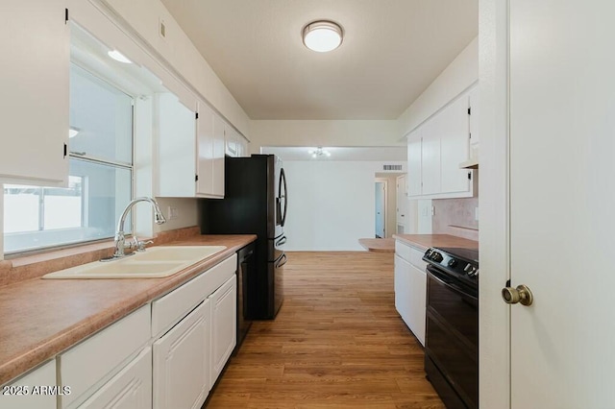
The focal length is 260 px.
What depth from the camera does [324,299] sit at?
3.52 m

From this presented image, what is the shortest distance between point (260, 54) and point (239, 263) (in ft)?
6.01

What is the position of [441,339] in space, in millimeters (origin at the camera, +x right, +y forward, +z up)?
(842, 1656, -848)

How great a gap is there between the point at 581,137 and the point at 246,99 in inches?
124

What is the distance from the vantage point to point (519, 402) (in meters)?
0.88

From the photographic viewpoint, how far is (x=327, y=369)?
202cm

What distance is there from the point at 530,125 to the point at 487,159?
212mm

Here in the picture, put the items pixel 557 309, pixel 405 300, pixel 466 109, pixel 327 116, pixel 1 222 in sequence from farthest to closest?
1. pixel 327 116
2. pixel 405 300
3. pixel 466 109
4. pixel 1 222
5. pixel 557 309

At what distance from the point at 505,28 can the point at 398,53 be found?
59.6 inches

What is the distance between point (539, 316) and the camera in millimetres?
805

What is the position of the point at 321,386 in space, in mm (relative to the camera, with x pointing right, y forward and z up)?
(97, 1832, -1265)

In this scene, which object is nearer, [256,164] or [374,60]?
[374,60]

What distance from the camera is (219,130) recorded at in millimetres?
2844

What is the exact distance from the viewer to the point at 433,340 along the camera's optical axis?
5.80ft

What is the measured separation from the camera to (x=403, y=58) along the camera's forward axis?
237cm

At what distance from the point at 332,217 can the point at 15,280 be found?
6172 mm

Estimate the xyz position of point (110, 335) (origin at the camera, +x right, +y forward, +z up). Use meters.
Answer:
(-0.63, 0.84, -0.42)

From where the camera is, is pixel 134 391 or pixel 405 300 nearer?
pixel 134 391

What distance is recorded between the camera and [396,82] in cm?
281

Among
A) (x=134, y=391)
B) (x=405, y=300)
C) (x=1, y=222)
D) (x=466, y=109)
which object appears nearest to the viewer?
(x=134, y=391)

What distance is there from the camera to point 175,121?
2.26 m

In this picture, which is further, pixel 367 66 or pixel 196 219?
pixel 196 219

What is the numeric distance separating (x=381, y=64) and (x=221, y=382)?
2.95m
